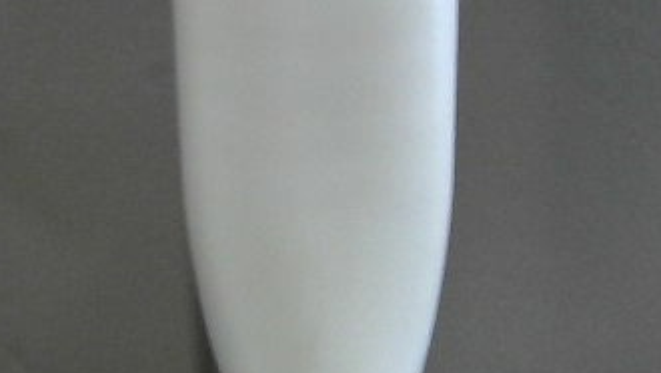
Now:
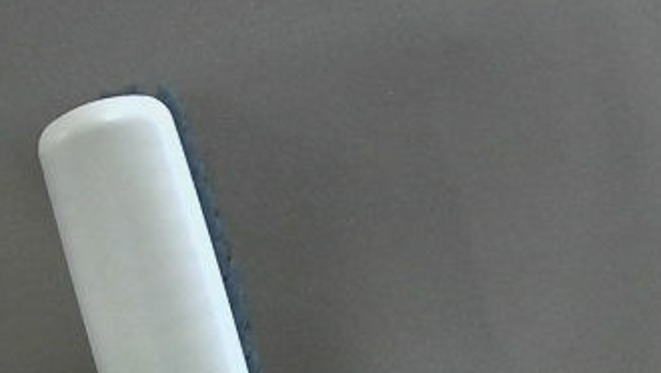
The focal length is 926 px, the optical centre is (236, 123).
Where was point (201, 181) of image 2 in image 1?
out of view
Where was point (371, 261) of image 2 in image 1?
[510, 51]
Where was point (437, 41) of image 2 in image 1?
out of view
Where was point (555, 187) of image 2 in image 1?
out of view
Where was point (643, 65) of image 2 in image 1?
out of view
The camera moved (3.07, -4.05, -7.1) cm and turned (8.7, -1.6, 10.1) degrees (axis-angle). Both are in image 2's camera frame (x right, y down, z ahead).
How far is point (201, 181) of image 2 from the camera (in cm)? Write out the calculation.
Match in image 1: out of view, so can't triangulate
Estimated depth ~ 30.8 cm
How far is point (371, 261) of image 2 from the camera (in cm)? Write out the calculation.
Match in image 1: (510, 51)
Lens distortion: small
With the camera's turn undone = (510, 51) rotated by (-8.7, 1.6, -10.1) degrees = (532, 142)
Shift in x = 532 - 371 = 161 px
Pixels from centre = 532 - 236 = 296 px
Depth = (focal length * move right - pixels from centre * move ahead) / shift = (926 * 3.07 - 296 * (-7.1)) / 161 = (2842.82 - (-2101.6)) / 161 = 4944.42 / 161 = 30.7 cm
